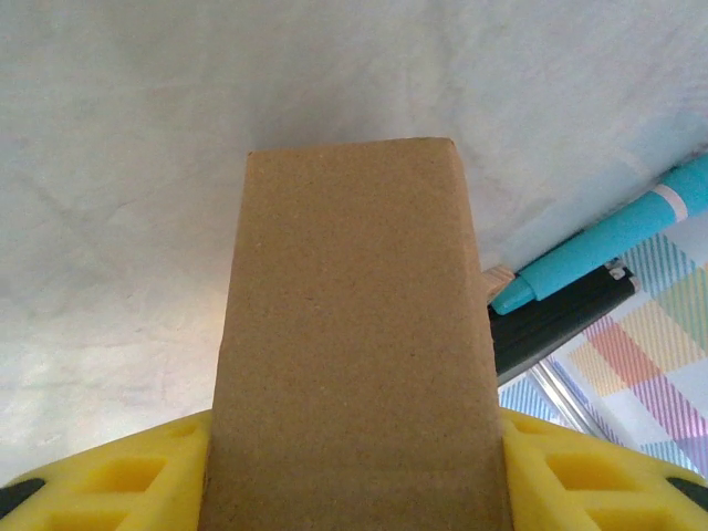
From the lens, the point at column 465, row 436 is about 7.2 cm away.
From the lens, the point at column 334, row 394 is about 7.7 cm away.
From the lens, the point at column 499, row 94 is about 15.4 cm away.
From the lens, the point at column 164, row 256 is about 13.4 cm away.
From the lens, the point at column 230, row 310 is about 8.6 cm away.
From the lens, the point at column 366, row 62 is about 11.2 cm away.
The picture puts the point at column 578, row 237 at a depth of 38.5 cm.
Measured in 3D, the distance from the point at column 334, row 394 to the point at column 578, row 237 is 37.5 cm.
